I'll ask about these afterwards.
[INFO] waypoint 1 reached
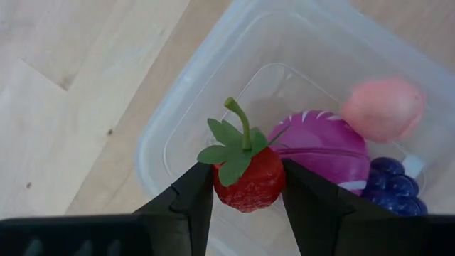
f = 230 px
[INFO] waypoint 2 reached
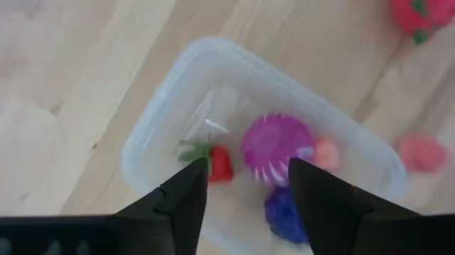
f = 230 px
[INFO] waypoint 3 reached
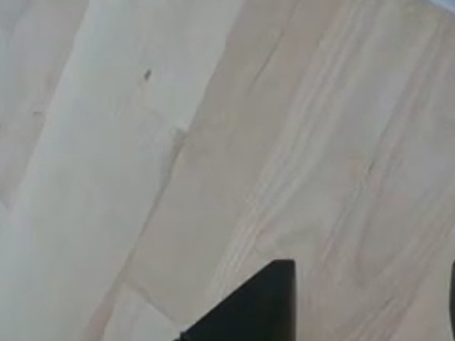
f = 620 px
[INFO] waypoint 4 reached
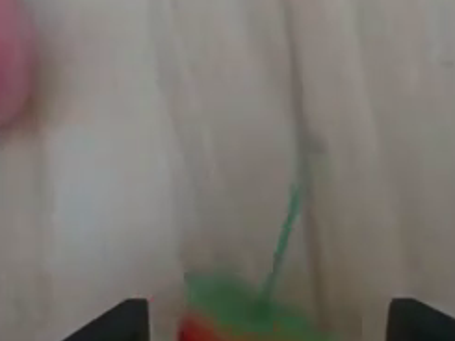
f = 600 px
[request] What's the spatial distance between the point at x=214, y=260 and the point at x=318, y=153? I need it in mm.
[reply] 29 millimeters
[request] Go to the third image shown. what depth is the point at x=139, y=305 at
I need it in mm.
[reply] 340 millimeters
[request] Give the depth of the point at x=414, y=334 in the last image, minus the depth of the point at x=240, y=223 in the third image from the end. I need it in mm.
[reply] -119 millimeters
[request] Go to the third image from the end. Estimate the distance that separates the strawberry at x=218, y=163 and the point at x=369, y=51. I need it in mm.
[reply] 164 millimeters
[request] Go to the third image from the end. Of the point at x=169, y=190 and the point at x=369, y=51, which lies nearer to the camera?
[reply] the point at x=169, y=190
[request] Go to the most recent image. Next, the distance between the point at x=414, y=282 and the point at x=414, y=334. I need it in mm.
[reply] 25 millimeters
